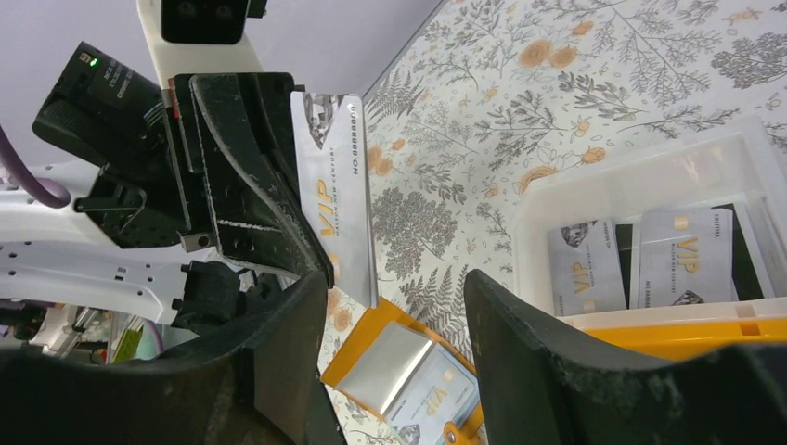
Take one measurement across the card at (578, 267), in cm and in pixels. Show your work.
True span ≈ 5.3 cm
Edges: (551, 271), (619, 263)
Span in the image = sqrt((619 - 551)^2 + (271 - 263)^2) = 68 px
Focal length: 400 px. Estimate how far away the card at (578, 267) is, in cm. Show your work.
Depth = focal length * true span / span in the image = 400 * 5.3 / 68 = 31.2 cm
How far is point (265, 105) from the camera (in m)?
0.214
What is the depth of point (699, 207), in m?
0.304
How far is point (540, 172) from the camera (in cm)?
40.8
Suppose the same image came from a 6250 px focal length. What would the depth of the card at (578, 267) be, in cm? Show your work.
Depth = focal length * true span / span in the image = 6250 * 5.3 / 68 = 487.1 cm
